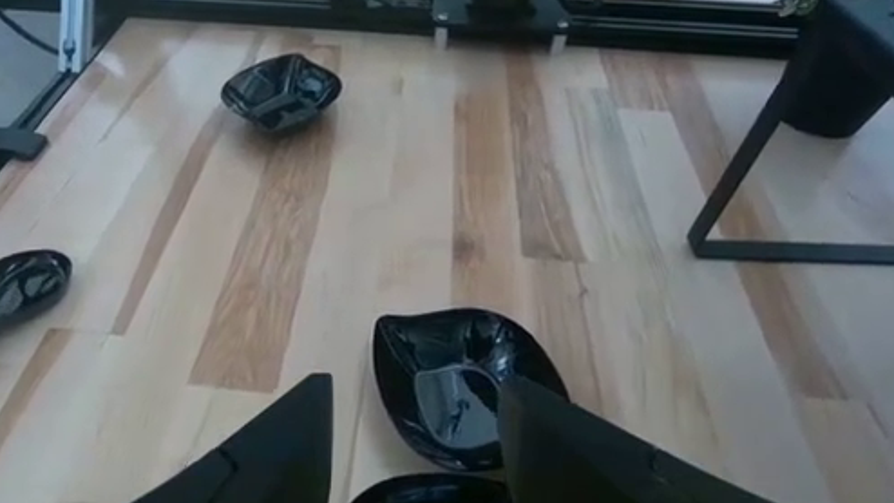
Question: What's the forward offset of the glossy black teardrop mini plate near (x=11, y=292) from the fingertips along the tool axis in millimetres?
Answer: Approx. 211 millimetres

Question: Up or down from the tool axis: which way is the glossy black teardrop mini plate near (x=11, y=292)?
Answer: Down

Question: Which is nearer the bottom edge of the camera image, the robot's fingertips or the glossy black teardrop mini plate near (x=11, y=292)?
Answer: The robot's fingertips

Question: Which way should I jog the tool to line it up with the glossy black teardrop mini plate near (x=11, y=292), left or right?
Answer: Left

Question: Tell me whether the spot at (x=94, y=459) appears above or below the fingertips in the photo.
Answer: Below

